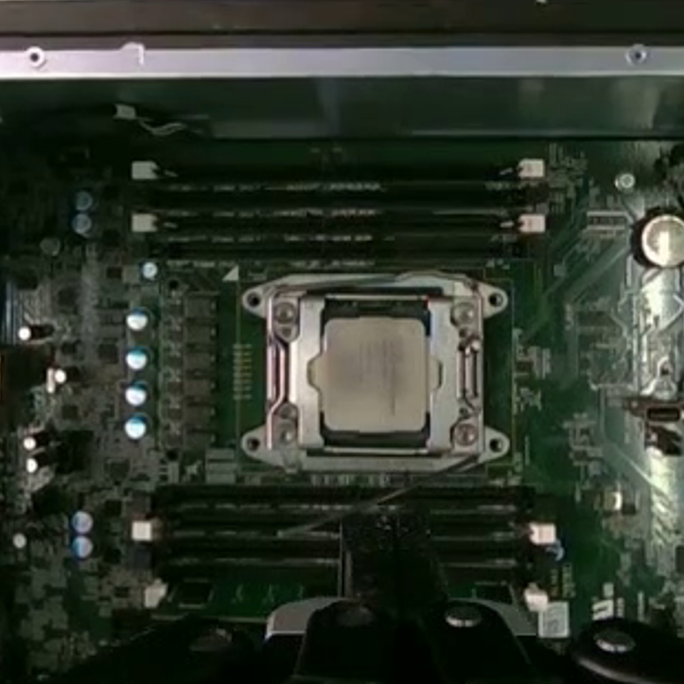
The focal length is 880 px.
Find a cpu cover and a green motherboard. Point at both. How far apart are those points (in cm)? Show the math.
Cpu cover: pixel (378, 292), depth ≈ 33.8 cm
Green motherboard: pixel (78, 517), depth ≈ 33.1 cm
Difference in the image plane ≈ 14.2 cm
Depth difference = 33.8 − 33.1 = 0.7 cm
Straight-line distance = √(difference in the image plane² + depth difference²) = √(14.2² + 0.7²) = 14.2 cm
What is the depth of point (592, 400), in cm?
33.9
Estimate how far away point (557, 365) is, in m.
0.340
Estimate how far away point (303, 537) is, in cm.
33.3
